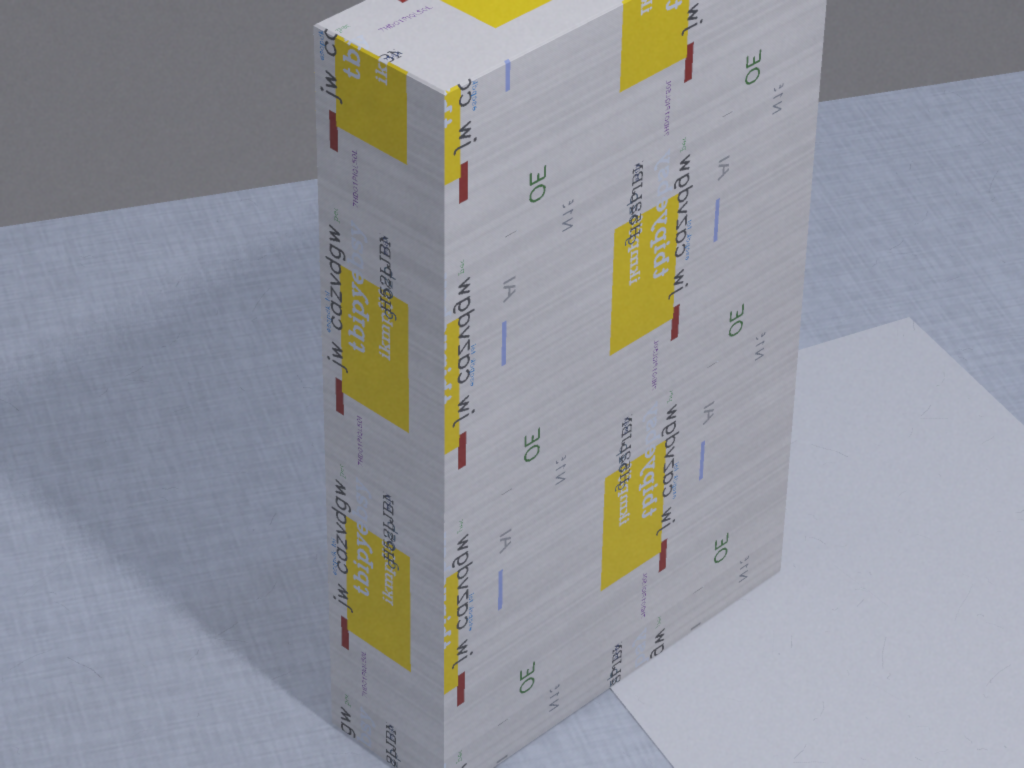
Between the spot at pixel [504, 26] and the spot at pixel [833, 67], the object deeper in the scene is the spot at pixel [833, 67].
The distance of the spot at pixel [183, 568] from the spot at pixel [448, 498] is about 0.22 metres.
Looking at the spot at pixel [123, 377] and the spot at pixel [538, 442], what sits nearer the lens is the spot at pixel [538, 442].
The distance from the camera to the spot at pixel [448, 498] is 1.08 metres.
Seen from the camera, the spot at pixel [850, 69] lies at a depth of 3.28 metres.
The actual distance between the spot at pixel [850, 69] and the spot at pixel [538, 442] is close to 2.22 metres.
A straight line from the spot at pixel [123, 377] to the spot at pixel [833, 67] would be 2.00 metres long.
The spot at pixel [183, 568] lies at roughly 1.27 metres from the camera.
